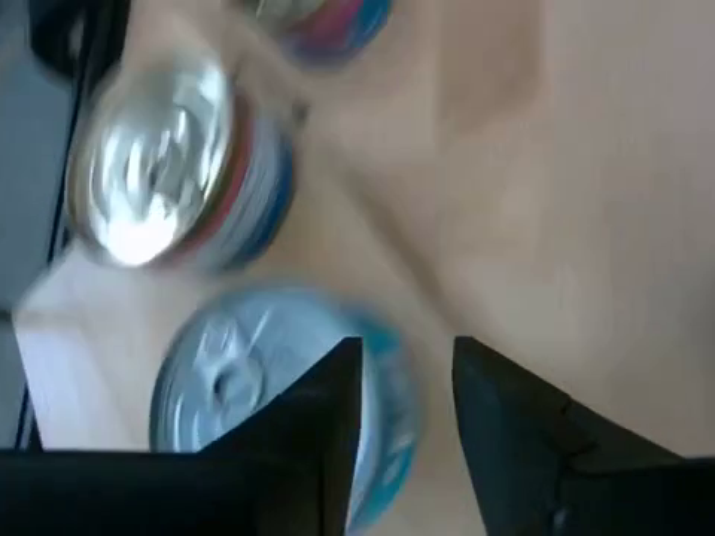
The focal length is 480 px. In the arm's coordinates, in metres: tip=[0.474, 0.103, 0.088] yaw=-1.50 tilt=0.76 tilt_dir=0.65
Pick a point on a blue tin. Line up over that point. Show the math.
Blue tin: at (237, 390)
Going straight down, the gripper lands at: (505, 377)
Gap right in the picture ≈ -0.066 m
Gap up in the picture ≈ -0.006 m
Picture right, in the arm's axes = (cos(yaw), sin(yaw)) = (cos(-1.50), sin(-1.50)) = (0.071, -0.997)
Picture up, in the arm's axes = (-sin(yaw), cos(yaw)) = (0.997, 0.071)
Move = gap right × picture right + gap up × picture up = -0.066 × (0.071, -0.997) + (-0.006) × (0.997, 0.071) = (-0.011, 0.065) m
New position = tip + move = (0.474, 0.103) + (-0.011, 0.065) = (0.463, 0.168) m
Distance to move = √((-0.011)² + 0.065²) = 0.066 m
Lined up before the move (within 0.02 m)? 0.066 ≥ 0.02, so no
